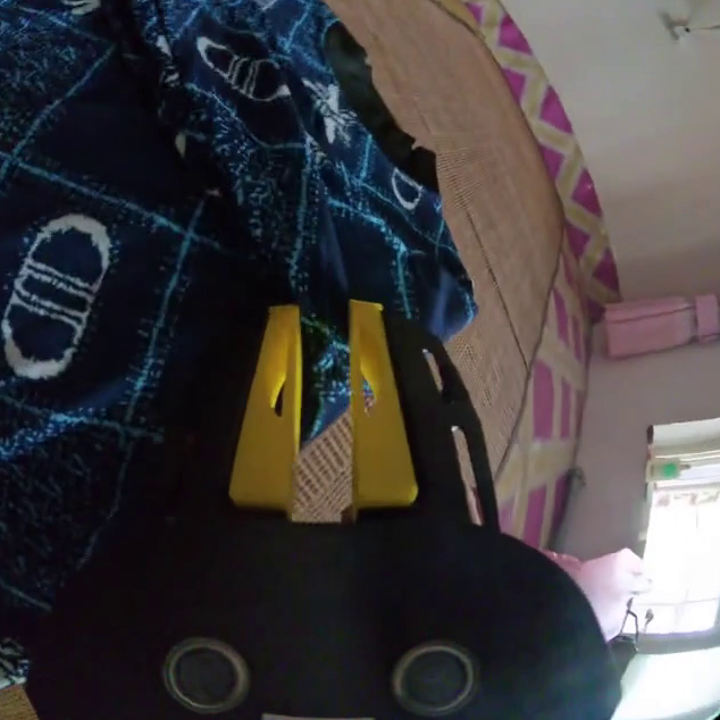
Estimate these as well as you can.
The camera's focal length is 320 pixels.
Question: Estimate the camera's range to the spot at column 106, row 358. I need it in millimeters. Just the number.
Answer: 115

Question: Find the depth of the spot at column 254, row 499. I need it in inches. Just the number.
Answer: 2.5

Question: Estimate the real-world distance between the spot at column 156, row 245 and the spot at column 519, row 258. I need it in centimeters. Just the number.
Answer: 59.1

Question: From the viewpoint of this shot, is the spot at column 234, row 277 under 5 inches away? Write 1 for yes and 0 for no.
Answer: 0

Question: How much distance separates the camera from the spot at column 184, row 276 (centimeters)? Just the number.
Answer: 14.0

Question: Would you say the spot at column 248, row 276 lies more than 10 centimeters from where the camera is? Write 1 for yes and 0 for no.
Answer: 1

